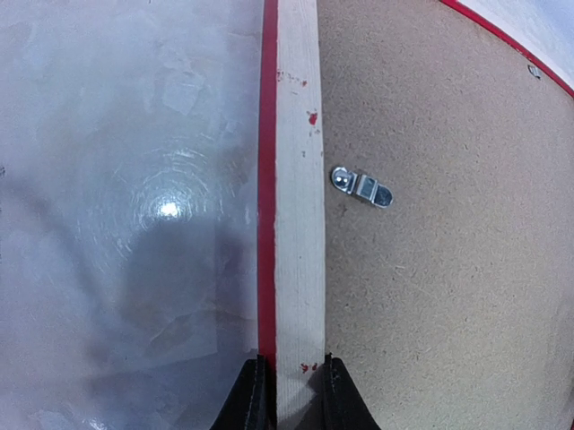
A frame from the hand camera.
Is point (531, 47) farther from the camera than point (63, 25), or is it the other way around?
point (531, 47)
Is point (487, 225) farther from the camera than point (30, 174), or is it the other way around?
point (487, 225)
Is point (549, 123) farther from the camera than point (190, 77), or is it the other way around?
point (549, 123)
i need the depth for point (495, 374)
13.4 cm
